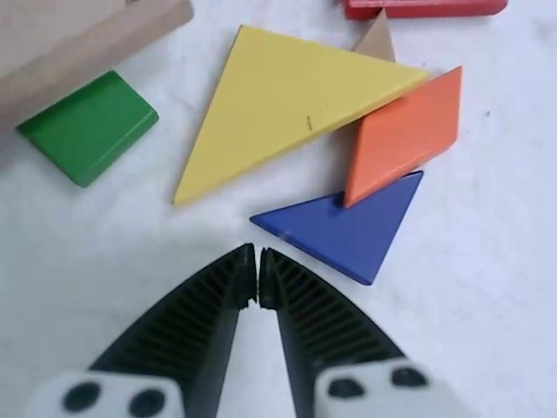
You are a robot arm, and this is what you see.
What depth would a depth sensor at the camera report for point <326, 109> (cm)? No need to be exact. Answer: 14
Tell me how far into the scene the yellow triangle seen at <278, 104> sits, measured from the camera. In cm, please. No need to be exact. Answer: 14
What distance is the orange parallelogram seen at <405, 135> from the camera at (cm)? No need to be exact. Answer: 14
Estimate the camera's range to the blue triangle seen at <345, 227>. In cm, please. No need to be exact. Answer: 14
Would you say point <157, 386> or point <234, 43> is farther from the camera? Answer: point <234, 43>
